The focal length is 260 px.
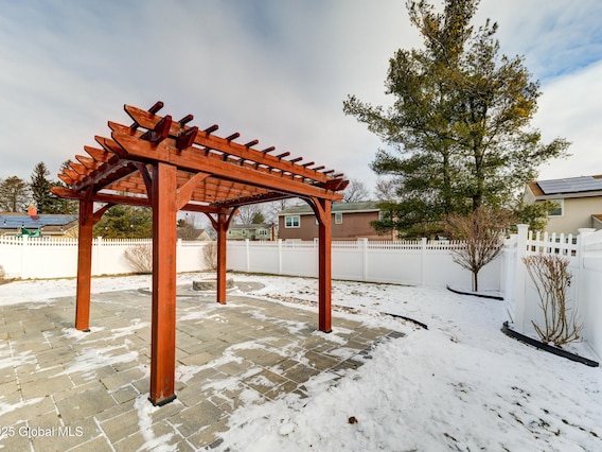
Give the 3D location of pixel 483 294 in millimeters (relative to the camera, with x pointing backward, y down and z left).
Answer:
(-7065, 1908, -5095)

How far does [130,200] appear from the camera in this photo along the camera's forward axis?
498 centimetres

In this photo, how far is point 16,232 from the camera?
764 inches

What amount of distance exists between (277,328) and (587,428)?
3.72m

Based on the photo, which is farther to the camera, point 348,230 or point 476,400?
point 348,230

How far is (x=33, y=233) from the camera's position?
14.7 meters

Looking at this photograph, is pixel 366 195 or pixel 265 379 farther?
pixel 366 195

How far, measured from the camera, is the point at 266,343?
388cm

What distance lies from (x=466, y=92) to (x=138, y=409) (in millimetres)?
11847

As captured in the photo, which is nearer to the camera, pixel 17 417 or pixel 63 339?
pixel 17 417

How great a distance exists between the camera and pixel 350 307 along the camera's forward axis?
20.1ft

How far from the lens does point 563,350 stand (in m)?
3.32

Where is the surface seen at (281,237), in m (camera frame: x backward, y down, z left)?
(-23.65, 1.02, 1.67)

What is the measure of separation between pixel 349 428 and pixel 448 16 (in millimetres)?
12810

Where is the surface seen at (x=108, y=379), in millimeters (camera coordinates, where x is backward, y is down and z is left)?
(-2944, 1636, 2038)

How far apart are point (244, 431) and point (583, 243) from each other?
4.91 metres

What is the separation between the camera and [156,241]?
2494 mm

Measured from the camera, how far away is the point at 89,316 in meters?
5.07

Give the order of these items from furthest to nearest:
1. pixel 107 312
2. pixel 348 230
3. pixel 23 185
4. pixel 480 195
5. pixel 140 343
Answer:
1. pixel 23 185
2. pixel 348 230
3. pixel 480 195
4. pixel 107 312
5. pixel 140 343

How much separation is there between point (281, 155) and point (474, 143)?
9.08 meters

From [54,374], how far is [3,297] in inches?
249

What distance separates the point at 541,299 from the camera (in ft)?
12.5

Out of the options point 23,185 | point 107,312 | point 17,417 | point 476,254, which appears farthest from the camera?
point 23,185
